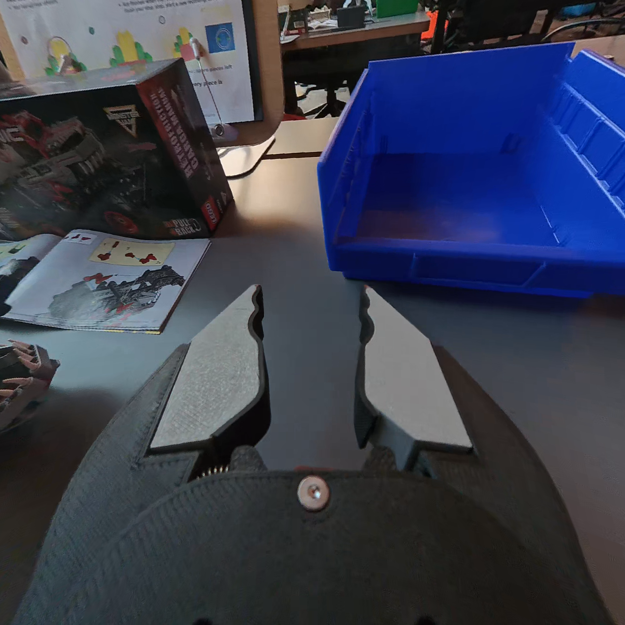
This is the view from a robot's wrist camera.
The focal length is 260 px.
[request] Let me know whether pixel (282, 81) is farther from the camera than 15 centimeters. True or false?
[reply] true
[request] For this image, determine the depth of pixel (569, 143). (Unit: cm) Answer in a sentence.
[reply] That's 24.6 centimeters.
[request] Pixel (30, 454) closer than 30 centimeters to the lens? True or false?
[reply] true
